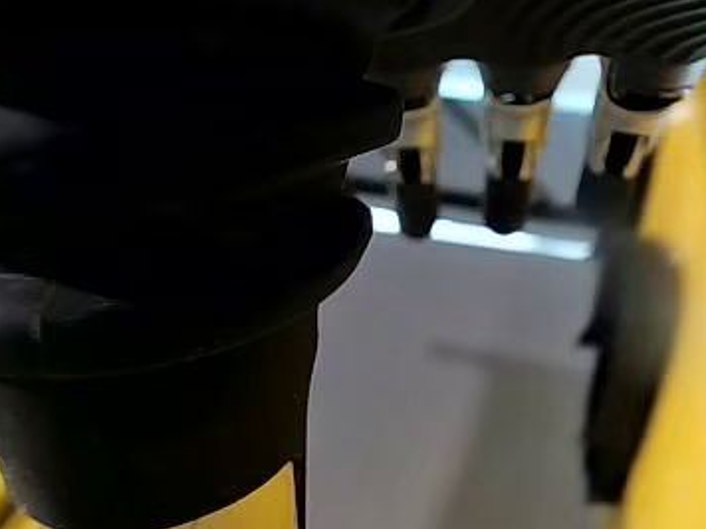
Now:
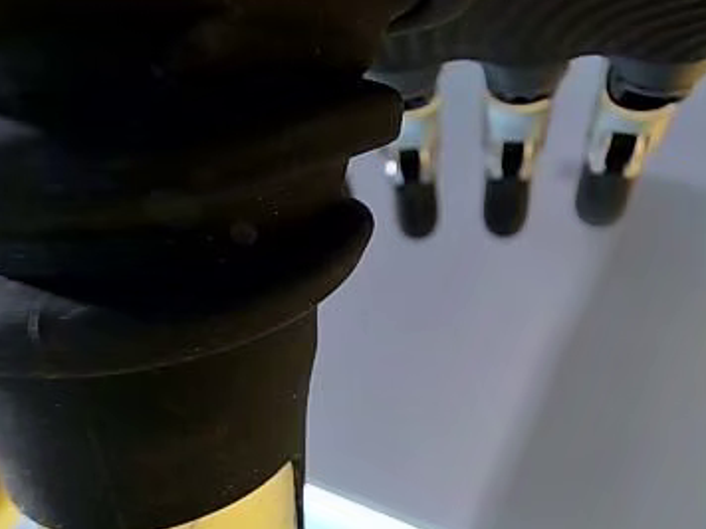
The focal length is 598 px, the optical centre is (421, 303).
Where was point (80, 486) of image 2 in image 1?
on the gripper
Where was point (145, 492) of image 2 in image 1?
on the gripper
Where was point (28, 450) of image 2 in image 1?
on the gripper
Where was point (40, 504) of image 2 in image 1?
on the gripper
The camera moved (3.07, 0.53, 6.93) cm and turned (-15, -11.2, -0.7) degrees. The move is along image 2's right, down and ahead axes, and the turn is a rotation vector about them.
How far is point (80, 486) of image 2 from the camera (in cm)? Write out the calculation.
Match in image 1: it moves with the camera, so can't triangulate
Estimated depth ≈ 7.3 cm
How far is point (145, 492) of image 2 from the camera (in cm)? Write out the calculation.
Match in image 1: it moves with the camera, so can't triangulate
Estimated depth ≈ 7.5 cm
